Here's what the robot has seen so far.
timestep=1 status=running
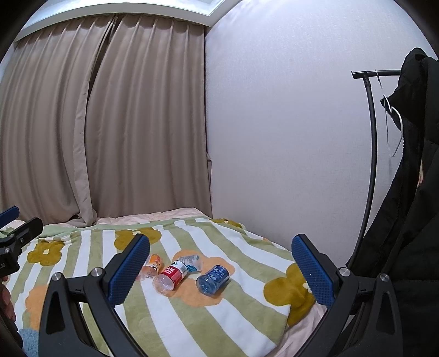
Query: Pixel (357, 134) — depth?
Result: 17.4 inches
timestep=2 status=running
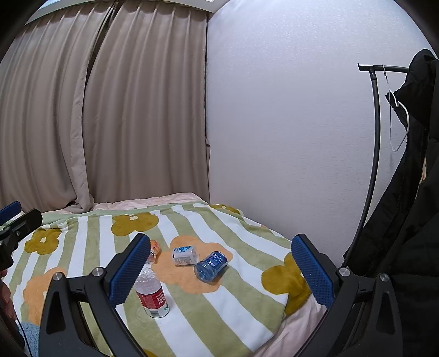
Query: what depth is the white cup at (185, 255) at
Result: 18.5 inches
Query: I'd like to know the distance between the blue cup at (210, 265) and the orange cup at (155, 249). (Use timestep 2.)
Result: 8.4 inches
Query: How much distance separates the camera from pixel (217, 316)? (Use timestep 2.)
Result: 11.7 inches
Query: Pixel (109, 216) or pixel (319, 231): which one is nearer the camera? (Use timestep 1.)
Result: pixel (319, 231)
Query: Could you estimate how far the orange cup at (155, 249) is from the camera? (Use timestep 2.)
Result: 19.8 inches
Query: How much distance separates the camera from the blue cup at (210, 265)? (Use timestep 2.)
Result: 16.0 inches
